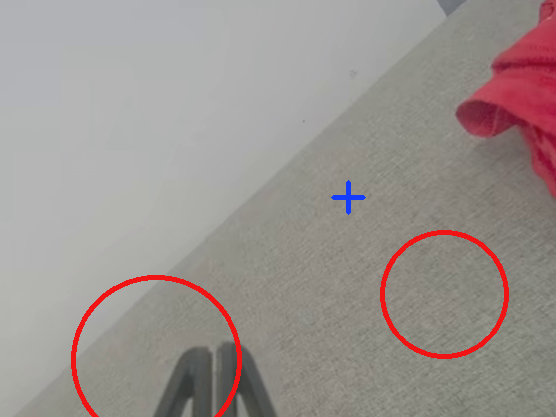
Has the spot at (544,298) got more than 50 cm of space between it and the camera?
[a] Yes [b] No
[b] No
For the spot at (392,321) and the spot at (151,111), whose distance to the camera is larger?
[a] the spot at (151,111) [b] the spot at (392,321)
[a] the spot at (151,111)
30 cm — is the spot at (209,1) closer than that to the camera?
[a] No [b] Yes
[a] No
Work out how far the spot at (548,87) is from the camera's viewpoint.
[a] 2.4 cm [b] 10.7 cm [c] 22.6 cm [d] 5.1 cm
[c] 22.6 cm
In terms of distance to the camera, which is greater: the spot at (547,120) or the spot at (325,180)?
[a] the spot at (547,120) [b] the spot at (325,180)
[b] the spot at (325,180)
